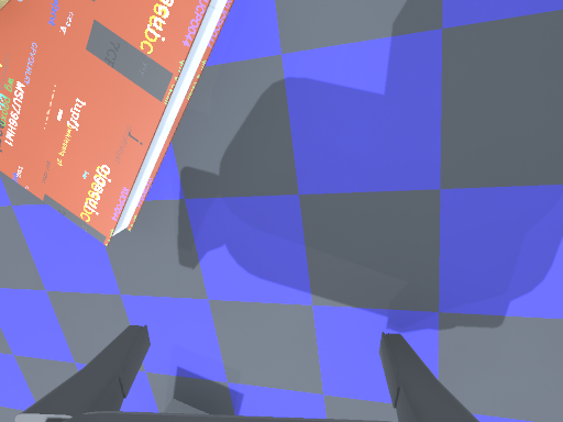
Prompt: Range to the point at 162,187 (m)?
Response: About 0.168 m from the camera.

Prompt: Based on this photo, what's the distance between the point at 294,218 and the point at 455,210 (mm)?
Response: Roughly 61 mm in a straight line.

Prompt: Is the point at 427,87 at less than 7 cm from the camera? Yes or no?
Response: no

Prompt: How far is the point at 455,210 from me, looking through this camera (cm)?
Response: The camera is 13.6 cm from the point at 455,210.

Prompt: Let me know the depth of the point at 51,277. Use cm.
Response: 21.1 cm.

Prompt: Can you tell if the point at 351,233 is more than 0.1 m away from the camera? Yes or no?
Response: yes

